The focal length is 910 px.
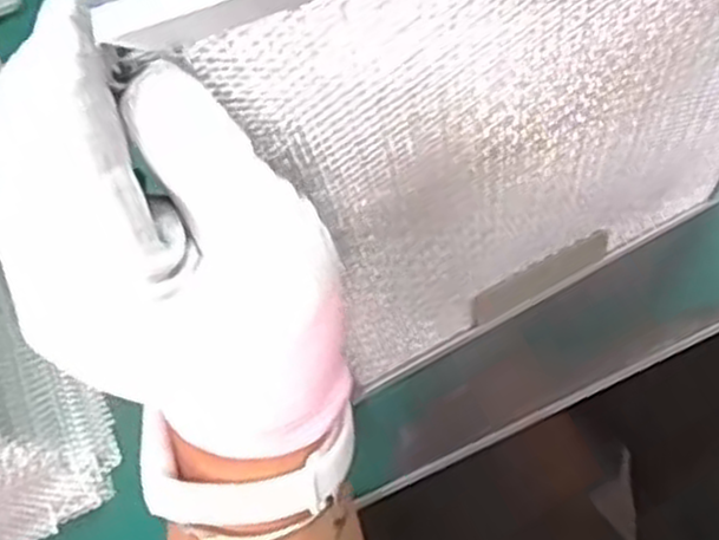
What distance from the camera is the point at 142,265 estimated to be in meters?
0.220

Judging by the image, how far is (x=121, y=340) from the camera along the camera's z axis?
9.20 inches

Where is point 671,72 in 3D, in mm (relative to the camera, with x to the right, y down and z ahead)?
(122, -77, 337)

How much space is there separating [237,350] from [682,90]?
22.1cm

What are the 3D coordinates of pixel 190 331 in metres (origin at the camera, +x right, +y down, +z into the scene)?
(-0.041, 0.015, 0.236)

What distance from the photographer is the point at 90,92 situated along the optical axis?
0.688 ft

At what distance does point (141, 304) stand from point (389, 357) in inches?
11.03

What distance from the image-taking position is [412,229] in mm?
371

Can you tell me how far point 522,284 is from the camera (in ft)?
1.648

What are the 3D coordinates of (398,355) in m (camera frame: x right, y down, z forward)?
(0.023, 0.045, 0.496)

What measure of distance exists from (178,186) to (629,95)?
19.3 cm

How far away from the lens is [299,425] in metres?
0.279

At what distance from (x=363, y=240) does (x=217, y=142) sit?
0.445 feet

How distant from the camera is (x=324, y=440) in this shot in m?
0.292

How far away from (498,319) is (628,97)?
212 mm

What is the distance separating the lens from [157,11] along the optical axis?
20.9cm

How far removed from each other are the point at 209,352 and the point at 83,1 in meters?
0.092

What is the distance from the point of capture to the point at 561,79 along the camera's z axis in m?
0.304
